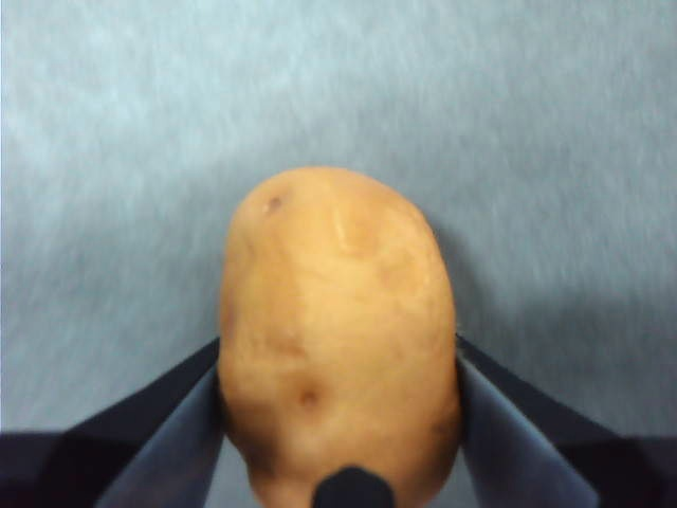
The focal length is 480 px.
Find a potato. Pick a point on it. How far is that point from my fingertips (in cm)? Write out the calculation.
Where the fingertips would meet: pixel (346, 344), depth ≈ 13.4 cm
Potato: pixel (336, 316), depth ≈ 9.3 cm
Forward = object depth - fingertip depth = 9.3 - 13.4 = -4.1 cm
Right of the fingertips ≈ -0.2 cm
Down from the fingertips ≈ -1.3 cm
Total distance = sqrt(forward^2 + right^2 + down^2) = sqrt((-4.1)^2 + (-0.2)^2 + (-1.3)^2) = 4.3 cm
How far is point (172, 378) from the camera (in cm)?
11.0
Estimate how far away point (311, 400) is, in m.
0.091
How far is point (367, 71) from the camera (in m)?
0.164
